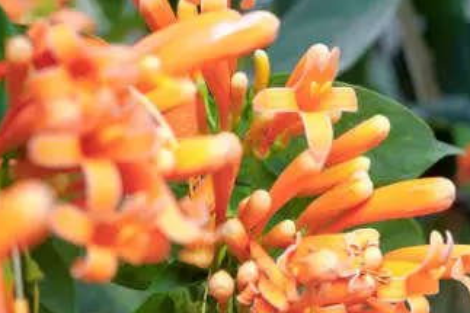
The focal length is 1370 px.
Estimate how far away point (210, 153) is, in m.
0.298
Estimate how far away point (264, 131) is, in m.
0.351
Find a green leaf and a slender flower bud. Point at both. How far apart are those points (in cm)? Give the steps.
Green leaf: at (387, 155), depth ≈ 37.7 cm
Slender flower bud: at (237, 95), depth ≈ 35.2 cm
Gap across the image ≈ 4.3 cm
Depth gap = 37.7 − 35.2 = 2.5 cm
Straight-line distance = √(gap across the image² + depth gap²) = √(4.3² + 2.5²) = 5.0 cm
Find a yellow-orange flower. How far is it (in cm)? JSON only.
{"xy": [307, 102], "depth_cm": 33.2}
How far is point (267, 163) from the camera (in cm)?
36.7
